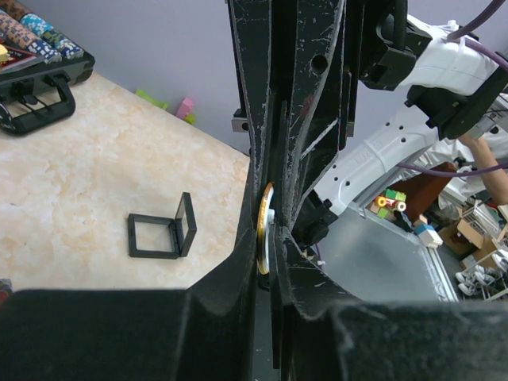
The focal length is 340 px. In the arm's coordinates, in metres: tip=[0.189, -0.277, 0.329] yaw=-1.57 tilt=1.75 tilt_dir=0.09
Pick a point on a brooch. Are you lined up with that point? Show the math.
Brooch: pixel (265, 227)
Going straight down, the gripper lands: below the picture
Error right in the picture ≈ -0.002 m
Error up in the picture ≈ 0.004 m
Picture right, in the arm's axes = (cos(yaw), sin(yaw)) = (cos(-1.57), sin(-1.57)) = (0.001, -1.000)
Picture up, in the arm's axes = (-sin(yaw), cos(yaw)) = (1.000, 0.001)
Move = error right * picture right + error up * picture up = -0.002 * (0.001, -1.000) + 0.004 * (1.000, 0.001) = (0.004, 0.002) m
Goal = tip + move = (0.189, -0.277) + (0.004, 0.002) = (0.193, -0.275) m
Length of the move = sqrt(0.004^2 + 0.002^2) = 0.004 m
Lined up (within 0.02 m)? 0.004 < 0.02, so yes
